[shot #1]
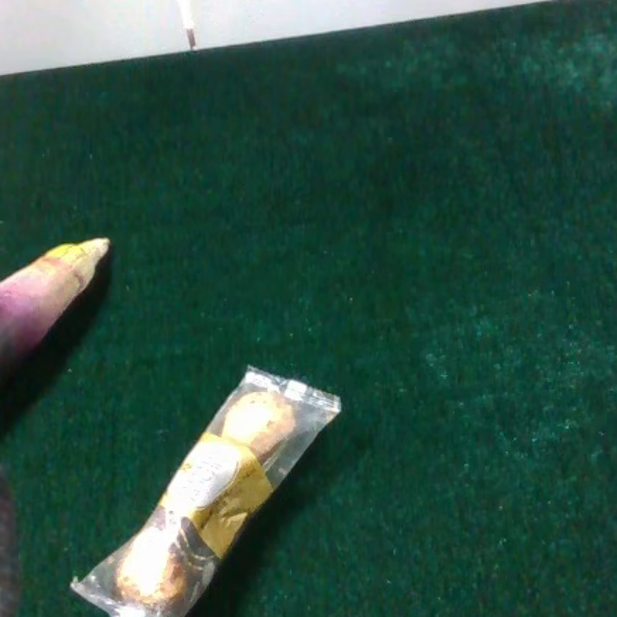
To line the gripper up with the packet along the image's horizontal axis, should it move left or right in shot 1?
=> left
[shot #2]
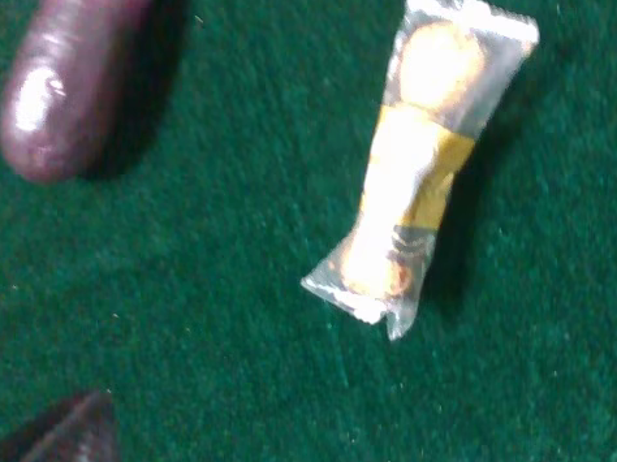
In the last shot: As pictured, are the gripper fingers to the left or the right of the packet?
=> left
